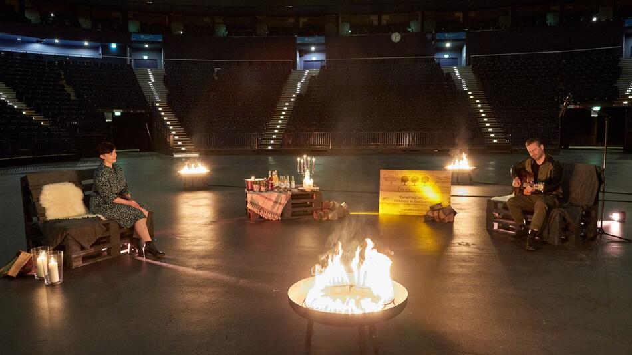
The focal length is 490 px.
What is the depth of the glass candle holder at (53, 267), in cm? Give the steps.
Edges: (53, 250), (52, 285)
Real span ~ 37.9 cm
Apparent span = sqrt((53 - 52)**2 + (285 - 250)**2) = 35 px
Distance from the camera = focal length * real span / apparent span = 490 * 37.9 / 35 = 530.6 cm
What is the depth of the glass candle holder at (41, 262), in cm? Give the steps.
Edges: (41, 246), (36, 278)
Real span ~ 36.4 cm
Apparent span = sqrt((41 - 36)**2 + (278 - 246)**2) = 32 px
Distance from the camera = focal length * real span / apparent span = 490 * 36.4 / 32 = 557.4 cm
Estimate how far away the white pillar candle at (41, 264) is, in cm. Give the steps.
Edges: (41, 251), (41, 277)
Real span ~ 28.0 cm
Apparent span = 277 - 251 = 26 px
Distance from the camera = focal length * real span / apparent span = 490 * 28.0 / 26 = 527.7 cm
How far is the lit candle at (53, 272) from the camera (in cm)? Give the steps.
Edges: (52, 258), (55, 283)
Real span ~ 27.3 cm
Apparent span = sqrt((55 - 52)**2 + (283 - 258)**2) = 25 px
Distance from the camera = focal length * real span / apparent span = 490 * 27.3 / 25 = 535.1 cm
